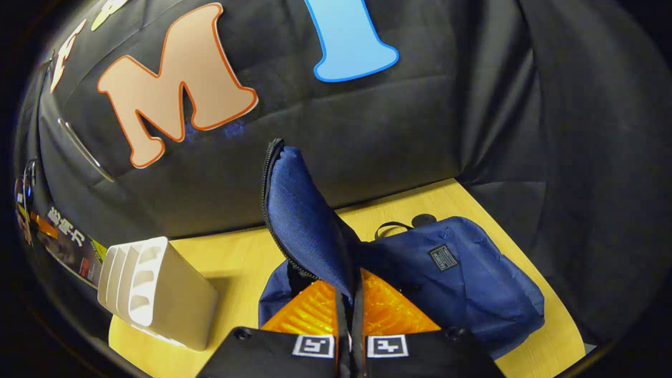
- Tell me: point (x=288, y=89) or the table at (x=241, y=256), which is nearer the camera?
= point (x=288, y=89)
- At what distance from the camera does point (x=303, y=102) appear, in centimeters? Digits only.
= 36.4
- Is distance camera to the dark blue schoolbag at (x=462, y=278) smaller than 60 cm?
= yes
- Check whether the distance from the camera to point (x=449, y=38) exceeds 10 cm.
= yes
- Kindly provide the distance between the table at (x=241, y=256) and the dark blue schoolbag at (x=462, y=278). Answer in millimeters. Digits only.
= 488
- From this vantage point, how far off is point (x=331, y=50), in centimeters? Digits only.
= 30.7
